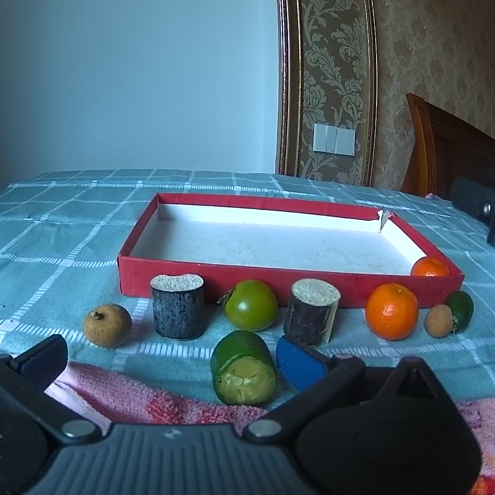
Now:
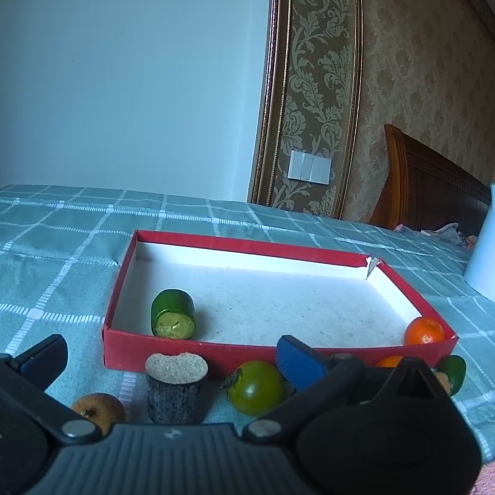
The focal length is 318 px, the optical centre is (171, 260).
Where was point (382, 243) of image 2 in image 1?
[404, 206]
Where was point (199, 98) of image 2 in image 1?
[220, 80]
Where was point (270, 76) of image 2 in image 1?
[285, 53]
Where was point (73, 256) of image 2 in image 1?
[102, 221]
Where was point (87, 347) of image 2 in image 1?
[108, 282]
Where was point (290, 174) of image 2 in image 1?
[315, 147]
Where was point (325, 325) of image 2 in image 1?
[331, 266]
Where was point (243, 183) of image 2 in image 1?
[270, 158]
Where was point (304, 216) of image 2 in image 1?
[328, 184]
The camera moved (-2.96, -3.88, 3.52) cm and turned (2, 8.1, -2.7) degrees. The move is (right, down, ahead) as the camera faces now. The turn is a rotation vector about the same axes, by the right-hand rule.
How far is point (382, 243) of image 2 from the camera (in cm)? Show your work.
Same point in image 1: (404, 206)
Lens distortion: too large to triangulate
Estimated depth: about 56.9 cm
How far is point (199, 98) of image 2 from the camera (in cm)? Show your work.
Same point in image 1: (220, 80)
Lens distortion: too large to triangulate
Estimated depth: about 83.5 cm
